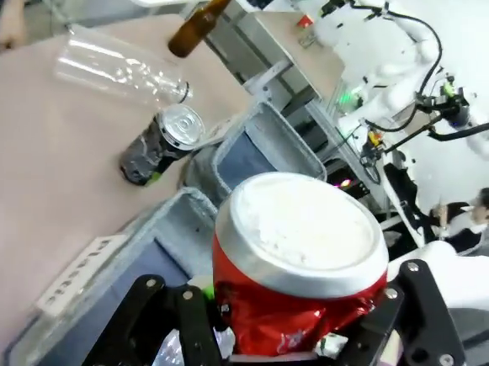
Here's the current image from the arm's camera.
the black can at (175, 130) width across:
5 cm
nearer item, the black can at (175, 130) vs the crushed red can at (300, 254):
the crushed red can
